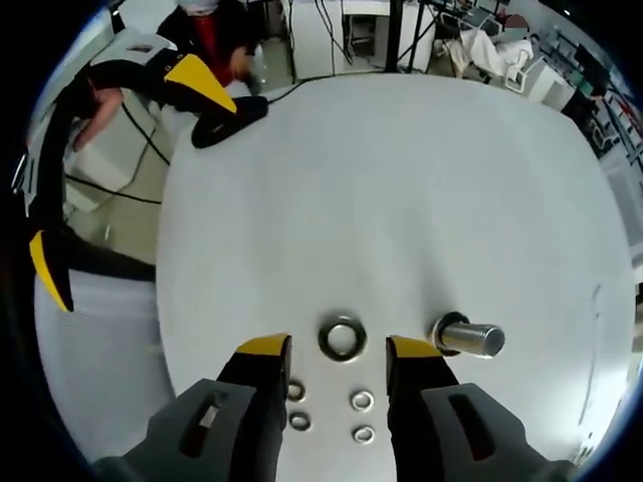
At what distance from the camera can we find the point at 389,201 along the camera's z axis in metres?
0.176

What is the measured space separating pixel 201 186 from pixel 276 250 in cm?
12.4

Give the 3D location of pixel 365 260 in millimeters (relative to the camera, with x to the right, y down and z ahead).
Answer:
(28, 12, 162)

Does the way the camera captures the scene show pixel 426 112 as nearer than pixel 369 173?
No

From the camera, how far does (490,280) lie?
0.147 metres

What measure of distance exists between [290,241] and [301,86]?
23.3 cm

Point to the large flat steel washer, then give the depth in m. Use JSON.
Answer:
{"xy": [342, 338], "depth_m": 0.145}

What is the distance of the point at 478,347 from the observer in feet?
0.260

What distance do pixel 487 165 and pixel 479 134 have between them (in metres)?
0.057

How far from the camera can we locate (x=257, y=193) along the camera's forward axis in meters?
0.189

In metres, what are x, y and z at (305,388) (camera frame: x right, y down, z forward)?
(-0.017, 0.108, 0.135)

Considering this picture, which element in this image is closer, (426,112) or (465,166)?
(465,166)

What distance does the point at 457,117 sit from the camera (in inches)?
8.21

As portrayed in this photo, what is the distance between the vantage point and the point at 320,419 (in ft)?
0.411

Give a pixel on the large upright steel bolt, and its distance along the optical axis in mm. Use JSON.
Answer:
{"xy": [467, 336], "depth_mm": 93}

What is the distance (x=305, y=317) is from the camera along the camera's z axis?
0.499ft

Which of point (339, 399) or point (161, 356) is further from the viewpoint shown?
point (161, 356)

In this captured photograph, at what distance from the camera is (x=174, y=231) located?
186mm

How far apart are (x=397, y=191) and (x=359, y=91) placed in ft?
0.541
